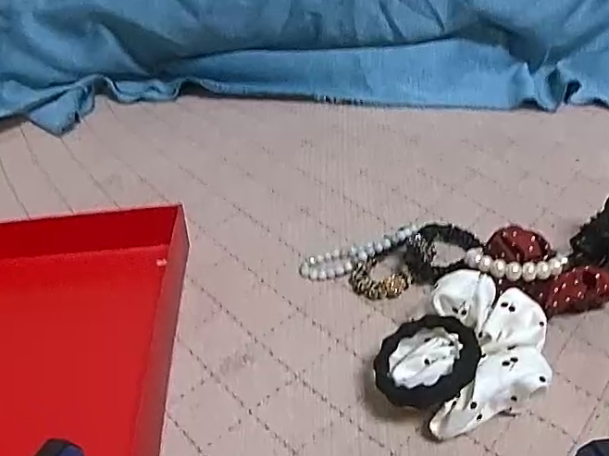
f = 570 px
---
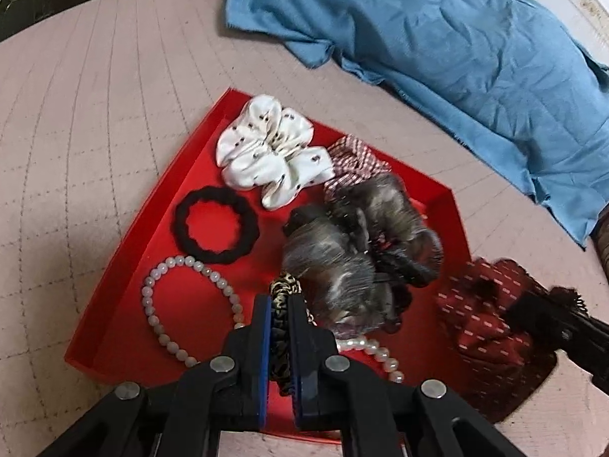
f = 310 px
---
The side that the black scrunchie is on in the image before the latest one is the right.
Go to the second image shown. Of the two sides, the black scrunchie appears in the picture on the left.
